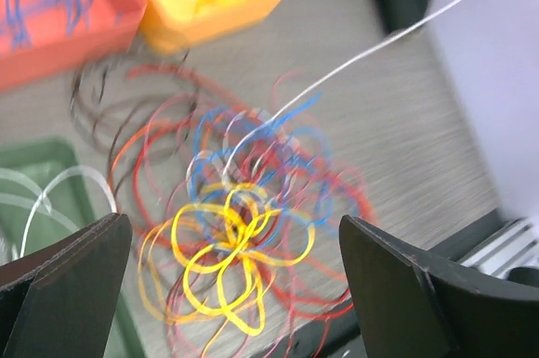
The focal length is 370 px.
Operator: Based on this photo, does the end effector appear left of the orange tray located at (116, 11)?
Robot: no
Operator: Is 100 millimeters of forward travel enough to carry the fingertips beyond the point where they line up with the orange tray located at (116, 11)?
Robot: no
